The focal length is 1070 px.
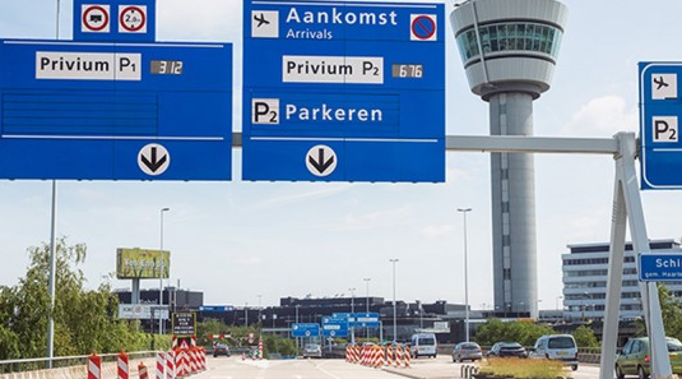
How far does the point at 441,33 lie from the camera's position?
24.3 m

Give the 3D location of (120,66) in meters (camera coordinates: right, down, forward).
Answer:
(-4.82, -2.67, 23.51)

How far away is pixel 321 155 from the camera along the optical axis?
2328cm

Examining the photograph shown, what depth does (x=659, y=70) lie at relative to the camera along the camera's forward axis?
77.4 feet

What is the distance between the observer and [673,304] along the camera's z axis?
65.7 m

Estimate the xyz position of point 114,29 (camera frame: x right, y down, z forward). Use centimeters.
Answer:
(-502, -353, 2384)

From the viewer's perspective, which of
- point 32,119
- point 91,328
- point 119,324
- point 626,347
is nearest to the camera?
point 32,119

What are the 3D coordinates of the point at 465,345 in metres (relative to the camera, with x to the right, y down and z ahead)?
(8.55, 10.64, 72.73)

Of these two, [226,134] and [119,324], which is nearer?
[226,134]

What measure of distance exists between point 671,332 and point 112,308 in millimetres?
32624

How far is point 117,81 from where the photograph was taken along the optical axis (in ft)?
76.8

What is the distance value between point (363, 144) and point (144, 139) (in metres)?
4.73

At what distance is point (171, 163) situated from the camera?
23078mm

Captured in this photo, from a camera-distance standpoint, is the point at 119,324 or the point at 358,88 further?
the point at 119,324

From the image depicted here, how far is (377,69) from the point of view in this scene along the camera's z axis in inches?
940

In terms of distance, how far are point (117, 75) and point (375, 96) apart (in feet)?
18.5

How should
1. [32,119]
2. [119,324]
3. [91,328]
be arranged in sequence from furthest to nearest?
[119,324] > [91,328] > [32,119]

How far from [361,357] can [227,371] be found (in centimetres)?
2095

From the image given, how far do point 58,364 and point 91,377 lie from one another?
2181cm

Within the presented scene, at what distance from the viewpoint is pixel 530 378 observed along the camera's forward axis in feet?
95.5

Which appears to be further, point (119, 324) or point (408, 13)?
point (119, 324)

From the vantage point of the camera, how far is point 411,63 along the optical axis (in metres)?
24.1

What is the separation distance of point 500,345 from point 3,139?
43.1m
